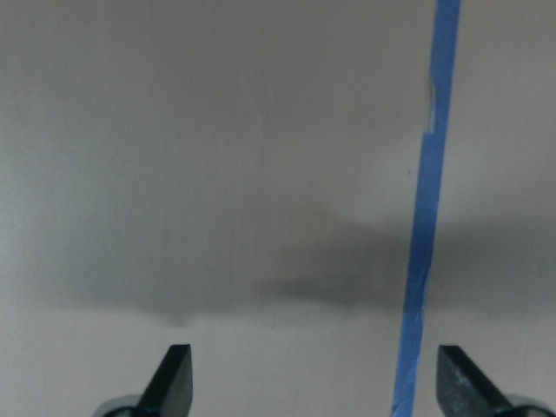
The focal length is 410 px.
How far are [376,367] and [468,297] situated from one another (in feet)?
0.18

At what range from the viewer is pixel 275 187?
0.565 feet

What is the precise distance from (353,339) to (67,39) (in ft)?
0.57

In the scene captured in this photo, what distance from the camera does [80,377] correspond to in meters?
0.19

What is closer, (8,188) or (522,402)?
(8,188)

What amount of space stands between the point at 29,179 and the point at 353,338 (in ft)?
0.52

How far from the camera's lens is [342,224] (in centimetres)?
17.7

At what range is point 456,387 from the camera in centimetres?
12.1

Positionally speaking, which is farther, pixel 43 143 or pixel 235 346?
pixel 235 346

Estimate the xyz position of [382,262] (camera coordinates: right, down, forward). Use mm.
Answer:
(43, 25, 181)

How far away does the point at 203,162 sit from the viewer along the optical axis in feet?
0.55

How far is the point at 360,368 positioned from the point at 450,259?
0.07 meters

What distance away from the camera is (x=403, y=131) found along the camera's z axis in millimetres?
169

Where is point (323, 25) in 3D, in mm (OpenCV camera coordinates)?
(15, -71, 159)

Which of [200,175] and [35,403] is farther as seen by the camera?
[35,403]

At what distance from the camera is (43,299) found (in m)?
0.18

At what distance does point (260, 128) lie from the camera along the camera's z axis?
0.17 m

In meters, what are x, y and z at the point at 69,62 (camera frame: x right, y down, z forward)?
(-0.084, -0.057, 0.159)

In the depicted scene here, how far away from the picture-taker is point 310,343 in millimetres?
189

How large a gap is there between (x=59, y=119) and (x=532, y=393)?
0.822ft

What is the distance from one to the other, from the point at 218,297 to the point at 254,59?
103mm
